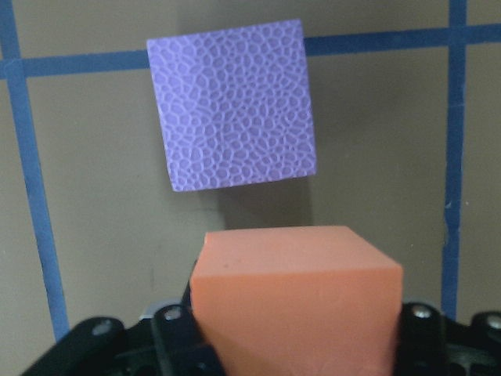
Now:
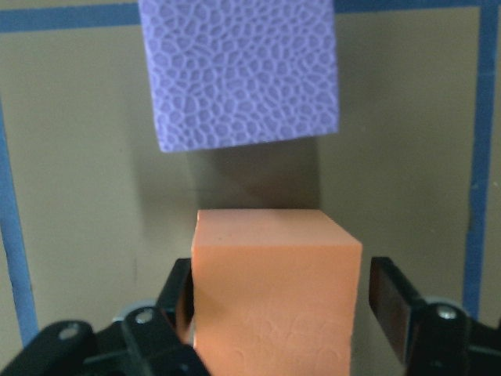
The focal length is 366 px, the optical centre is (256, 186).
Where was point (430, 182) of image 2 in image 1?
[409, 201]
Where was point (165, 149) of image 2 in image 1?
[177, 189]
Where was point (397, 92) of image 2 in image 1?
[378, 124]
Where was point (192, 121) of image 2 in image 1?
[198, 166]
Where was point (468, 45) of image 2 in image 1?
[441, 81]
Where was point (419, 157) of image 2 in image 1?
[399, 179]
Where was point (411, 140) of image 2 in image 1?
[391, 165]
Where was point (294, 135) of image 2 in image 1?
[281, 176]
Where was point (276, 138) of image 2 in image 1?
[266, 179]
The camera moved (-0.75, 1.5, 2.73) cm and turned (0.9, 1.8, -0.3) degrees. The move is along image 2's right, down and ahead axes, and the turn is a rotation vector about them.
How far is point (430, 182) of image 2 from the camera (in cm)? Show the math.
Match in image 1: (409, 201)
Lens distortion: small
Without the rotation = (409, 201) rotated by (-0.9, -1.8, 0.3) degrees = (396, 207)
Shift in x = 396 - 430 = -34 px
Pixels from centre = 396 - 256 = 140 px
Depth = (focal length * move right - pixels from centre * move ahead) / shift = (366 * (-0.75) - 140 * 2.73) / (-34) = (-274.5 - 382.2) / (-34) = -656.7 / (-34) = 19.3 cm
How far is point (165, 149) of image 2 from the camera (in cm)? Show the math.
Match in image 1: (177, 189)
Lens distortion: small
Without the rotation = (177, 189) rotated by (-0.9, -1.8, 0.3) degrees = (165, 194)
Shift in y = 194 - 149 = 45 px
Pixels from centre = 194 - 186 = 8 px
Depth = (focal length * move down - pixels from centre * move ahead) / shift = (366 * 1.5 - 8 * 2.73) / 45 = (549 - 21.84) / 45 = 527.16 / 45 = 11.7 cm
